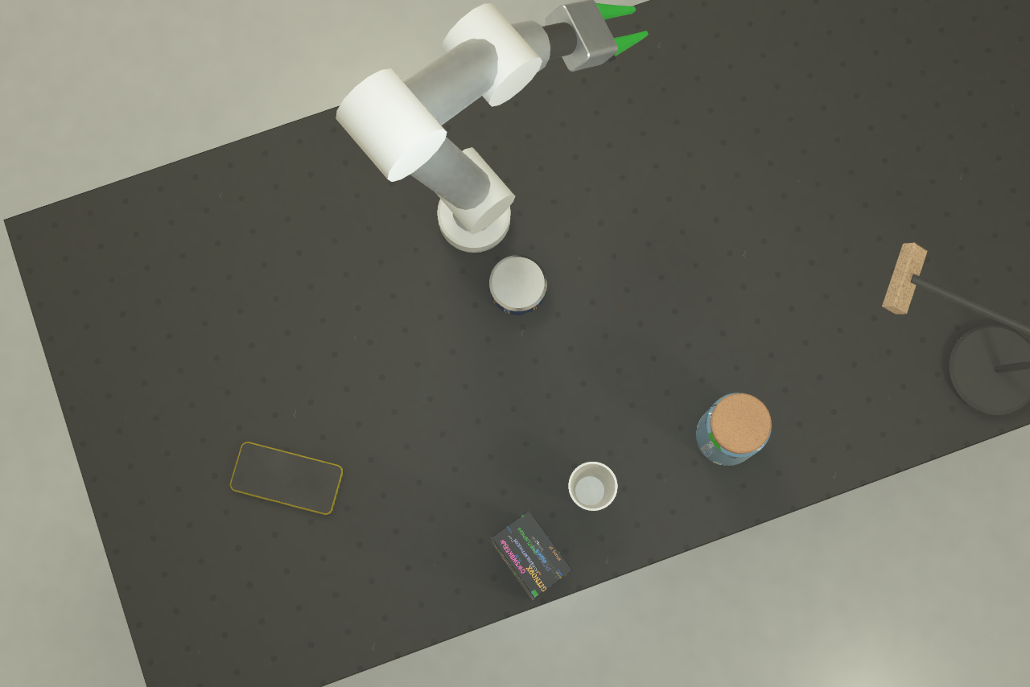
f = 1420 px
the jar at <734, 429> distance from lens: 6.4 feet.
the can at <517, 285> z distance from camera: 6.8 feet.
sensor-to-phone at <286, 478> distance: 6.7 feet.
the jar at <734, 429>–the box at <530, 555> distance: 1.1 feet.
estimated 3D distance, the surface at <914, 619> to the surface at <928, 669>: 0.3 feet.
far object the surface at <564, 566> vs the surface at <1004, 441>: The surface at <1004, 441>.
